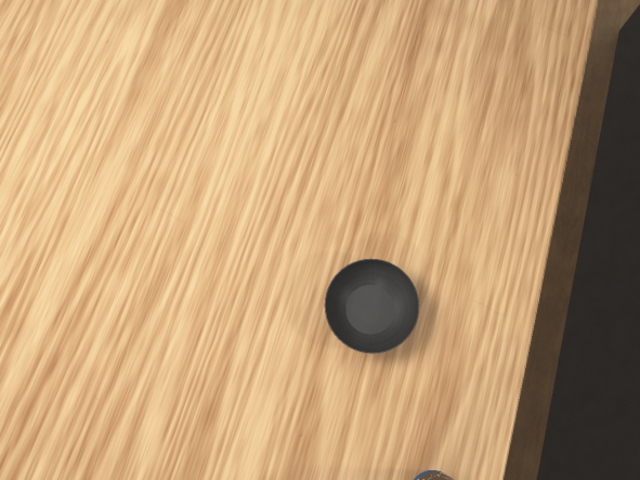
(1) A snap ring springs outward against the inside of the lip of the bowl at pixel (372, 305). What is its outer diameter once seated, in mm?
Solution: 87 millimeters.
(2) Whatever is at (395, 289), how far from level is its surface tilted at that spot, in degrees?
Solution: 40 degrees.
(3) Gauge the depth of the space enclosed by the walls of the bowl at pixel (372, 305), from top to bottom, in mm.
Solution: 28 millimeters.
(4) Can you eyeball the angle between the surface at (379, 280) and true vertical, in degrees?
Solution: 52 degrees.
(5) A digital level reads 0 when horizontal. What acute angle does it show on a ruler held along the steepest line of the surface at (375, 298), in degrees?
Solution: 0 degrees.
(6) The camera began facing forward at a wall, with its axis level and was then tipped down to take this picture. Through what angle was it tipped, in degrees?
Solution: 75 degrees.
